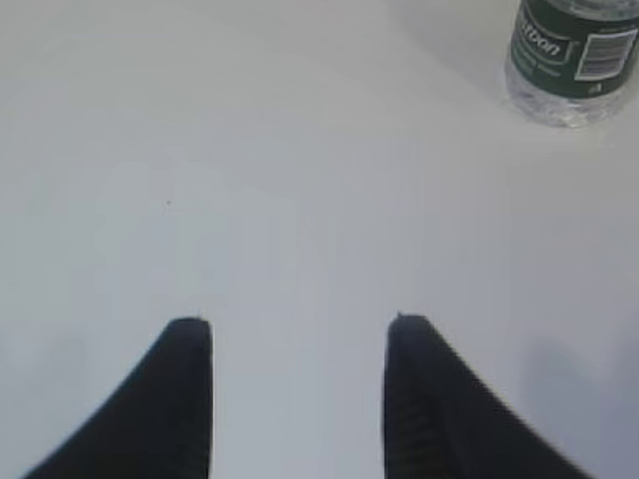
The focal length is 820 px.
Give me the depth of the spot at (619,135).
=> About 409 mm
depth from camera for the spot at (443,72)
=> About 432 mm
The spot at (25,305) or the spot at (410,381): which one is farther away from the camera?
=> The spot at (25,305)
Distance of the spot at (468,416) from the lens?
=> About 92 mm
the depth at the spot at (476,443)?
=> About 87 mm
Along the viewing direction, how far away is the spot at (87,266)?
=> About 385 mm
From the spot at (87,266), how far is the spot at (468,416)?
=> About 319 mm
